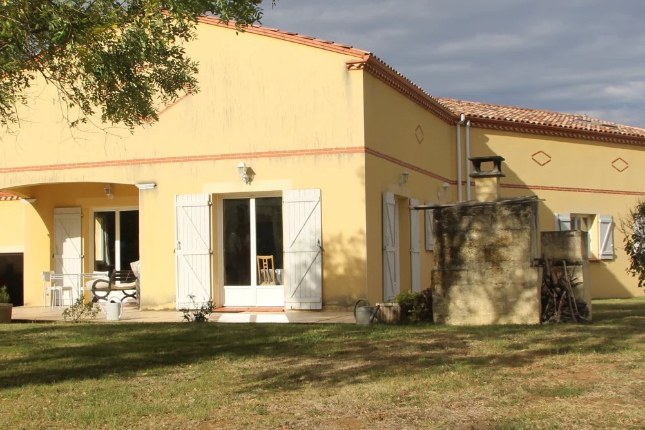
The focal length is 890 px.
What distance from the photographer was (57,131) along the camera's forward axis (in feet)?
51.6

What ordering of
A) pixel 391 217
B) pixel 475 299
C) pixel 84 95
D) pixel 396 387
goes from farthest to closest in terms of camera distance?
pixel 391 217
pixel 475 299
pixel 84 95
pixel 396 387

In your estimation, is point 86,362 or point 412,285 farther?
point 412,285

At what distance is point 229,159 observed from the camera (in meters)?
14.5

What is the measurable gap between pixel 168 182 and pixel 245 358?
6725mm

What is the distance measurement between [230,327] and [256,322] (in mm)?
947

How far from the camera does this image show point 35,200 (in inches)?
669

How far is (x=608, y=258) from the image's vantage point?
2035 centimetres

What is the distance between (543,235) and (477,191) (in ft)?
3.91

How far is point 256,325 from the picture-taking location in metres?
12.0

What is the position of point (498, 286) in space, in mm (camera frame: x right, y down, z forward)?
(2213, 901, 11201)

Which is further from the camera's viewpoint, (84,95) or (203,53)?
(203,53)

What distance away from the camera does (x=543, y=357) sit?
822 centimetres

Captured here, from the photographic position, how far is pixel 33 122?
15824 millimetres

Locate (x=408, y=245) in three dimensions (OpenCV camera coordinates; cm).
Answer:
(154, 56, 1596)

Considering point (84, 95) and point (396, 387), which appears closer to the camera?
point (396, 387)

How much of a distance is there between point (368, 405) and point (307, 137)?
822cm

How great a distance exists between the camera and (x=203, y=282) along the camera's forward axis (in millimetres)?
14328

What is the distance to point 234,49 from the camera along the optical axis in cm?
1456

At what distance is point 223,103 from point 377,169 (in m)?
2.76

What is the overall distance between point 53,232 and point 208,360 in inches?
370

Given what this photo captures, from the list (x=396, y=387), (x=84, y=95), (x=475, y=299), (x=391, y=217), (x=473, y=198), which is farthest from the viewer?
(x=473, y=198)

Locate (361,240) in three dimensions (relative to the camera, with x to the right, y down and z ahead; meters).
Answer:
(0.59, 0.38, 13.54)
